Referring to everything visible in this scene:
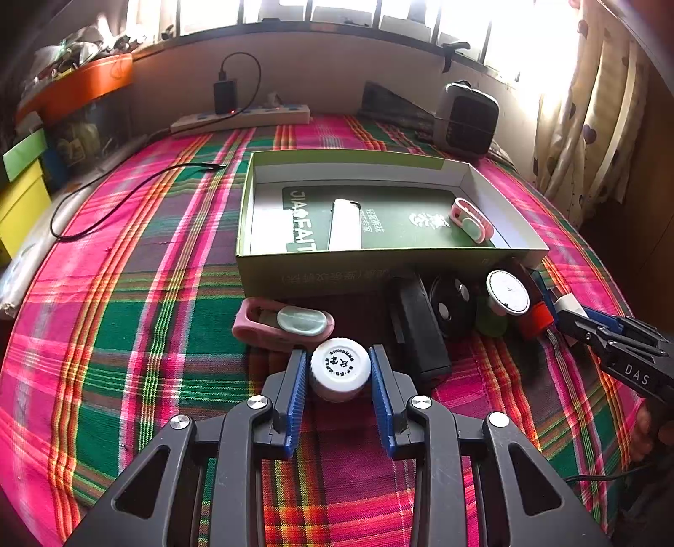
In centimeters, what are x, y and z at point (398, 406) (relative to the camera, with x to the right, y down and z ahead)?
(2.0, 3.9, 7.7)

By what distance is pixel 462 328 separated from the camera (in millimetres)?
142

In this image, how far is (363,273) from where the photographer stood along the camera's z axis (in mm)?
141

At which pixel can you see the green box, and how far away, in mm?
[261,274], 128 mm

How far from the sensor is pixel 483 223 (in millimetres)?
210

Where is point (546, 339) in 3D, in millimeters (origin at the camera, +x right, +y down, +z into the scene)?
(162, 41, 149)

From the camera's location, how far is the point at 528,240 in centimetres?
19.1

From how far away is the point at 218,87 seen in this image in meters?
0.317

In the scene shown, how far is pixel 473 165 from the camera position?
375 mm

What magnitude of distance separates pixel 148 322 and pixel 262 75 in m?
0.516

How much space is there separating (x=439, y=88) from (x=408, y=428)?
0.656 meters

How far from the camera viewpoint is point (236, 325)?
0.382 feet

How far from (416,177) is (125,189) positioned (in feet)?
1.144

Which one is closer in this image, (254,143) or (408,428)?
(408,428)

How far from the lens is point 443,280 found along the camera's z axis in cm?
14.2

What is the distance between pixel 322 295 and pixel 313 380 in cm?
5.4

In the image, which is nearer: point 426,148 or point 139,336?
point 139,336

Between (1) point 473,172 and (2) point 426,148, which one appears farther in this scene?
(2) point 426,148
